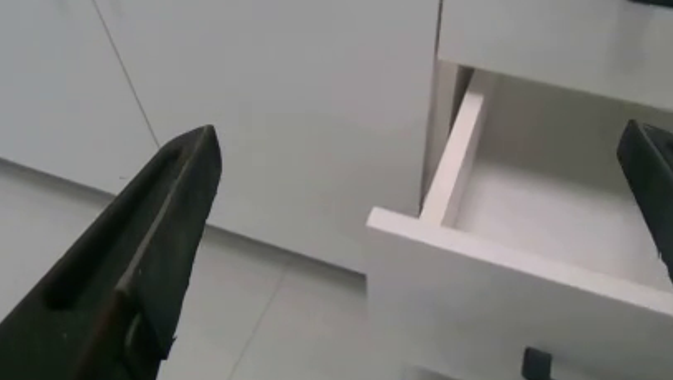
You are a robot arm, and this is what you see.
From the look of it, the open drawer at [582, 208] is 22 inches from the camera.
Of the two, point [100, 360] and point [115, 55], the farther is point [115, 55].
The real-world distance between the open drawer at [582, 208] and point [73, 213] is approximately 32 inches.
Of the two, point [73, 213] and point [98, 112], the one nearest the camera is point [98, 112].
Point [518, 209] sits 22 inches from the camera.
The camera's distance to point [123, 166] comes out to 31 inches.
